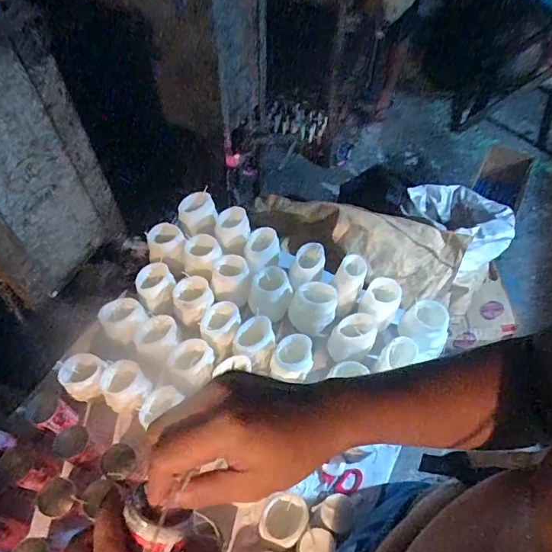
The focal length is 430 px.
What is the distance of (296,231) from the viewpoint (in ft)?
3.941

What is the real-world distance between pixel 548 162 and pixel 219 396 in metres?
2.304

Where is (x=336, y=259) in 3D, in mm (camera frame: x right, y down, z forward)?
(155, -41, 1118)

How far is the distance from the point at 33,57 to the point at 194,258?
1.278 feet

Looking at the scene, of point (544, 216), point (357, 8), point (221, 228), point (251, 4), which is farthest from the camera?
point (544, 216)

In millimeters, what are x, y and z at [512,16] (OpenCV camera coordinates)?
(989, -1083, 1880)

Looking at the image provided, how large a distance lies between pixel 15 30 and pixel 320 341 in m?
0.672

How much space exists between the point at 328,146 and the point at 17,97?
68.99 inches

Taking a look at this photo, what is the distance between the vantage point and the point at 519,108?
8.012 feet

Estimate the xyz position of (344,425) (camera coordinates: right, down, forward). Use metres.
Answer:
(0.050, 0.110, 0.317)

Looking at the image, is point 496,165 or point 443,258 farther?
point 496,165

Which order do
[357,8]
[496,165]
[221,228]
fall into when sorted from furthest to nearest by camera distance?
[496,165]
[357,8]
[221,228]

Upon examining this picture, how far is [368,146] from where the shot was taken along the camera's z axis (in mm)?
2219

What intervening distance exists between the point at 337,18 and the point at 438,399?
119.6 centimetres

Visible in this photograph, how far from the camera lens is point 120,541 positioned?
0.260 meters

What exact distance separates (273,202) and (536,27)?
1.946 meters

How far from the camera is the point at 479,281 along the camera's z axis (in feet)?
4.090

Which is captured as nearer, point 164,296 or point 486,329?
point 164,296

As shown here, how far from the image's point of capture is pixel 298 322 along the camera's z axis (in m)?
0.826

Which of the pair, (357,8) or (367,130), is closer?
(357,8)

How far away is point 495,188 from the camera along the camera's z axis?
74.92 inches

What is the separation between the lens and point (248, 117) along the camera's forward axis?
3.898ft

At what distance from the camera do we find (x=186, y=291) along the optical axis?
0.801 m
